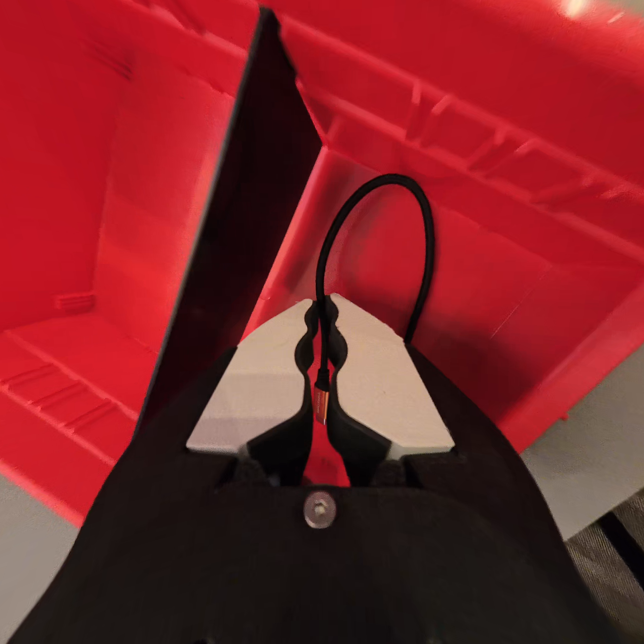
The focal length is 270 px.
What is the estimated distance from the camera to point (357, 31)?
0.060 meters

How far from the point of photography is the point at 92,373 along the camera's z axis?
0.183 meters

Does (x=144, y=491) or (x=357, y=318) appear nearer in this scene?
(x=144, y=491)

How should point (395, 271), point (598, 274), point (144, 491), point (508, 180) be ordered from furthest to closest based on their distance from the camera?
point (395, 271), point (598, 274), point (508, 180), point (144, 491)

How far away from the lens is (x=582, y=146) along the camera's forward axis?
0.198 feet

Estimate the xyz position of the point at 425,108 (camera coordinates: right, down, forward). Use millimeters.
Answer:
(28, -58, 73)

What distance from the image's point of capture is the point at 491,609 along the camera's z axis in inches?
1.52

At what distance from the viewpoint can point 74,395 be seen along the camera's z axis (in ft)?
0.547

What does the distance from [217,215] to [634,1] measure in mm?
183

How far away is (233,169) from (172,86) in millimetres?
126

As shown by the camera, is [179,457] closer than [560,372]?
Yes

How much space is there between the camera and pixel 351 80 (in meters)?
0.077

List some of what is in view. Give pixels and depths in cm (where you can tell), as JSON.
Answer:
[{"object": "red bin", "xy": [488, 174], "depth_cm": 8.8}, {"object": "thin cable", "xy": [392, 179]}]

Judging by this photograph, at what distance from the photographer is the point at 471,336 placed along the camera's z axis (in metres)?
0.153

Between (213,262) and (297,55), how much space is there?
68 millimetres

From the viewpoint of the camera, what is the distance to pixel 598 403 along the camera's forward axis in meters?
0.149

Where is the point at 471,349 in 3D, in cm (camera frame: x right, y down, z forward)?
(8.5, 1.6, 15.4)

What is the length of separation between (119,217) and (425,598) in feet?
0.801
